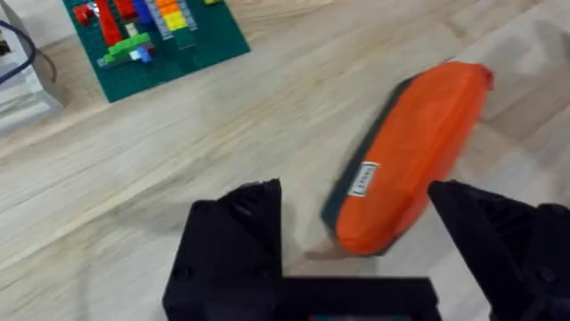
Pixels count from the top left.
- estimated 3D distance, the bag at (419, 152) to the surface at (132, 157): 26.8 centimeters
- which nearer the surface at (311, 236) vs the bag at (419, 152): the bag at (419, 152)
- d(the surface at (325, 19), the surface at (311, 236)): 26.1 centimeters
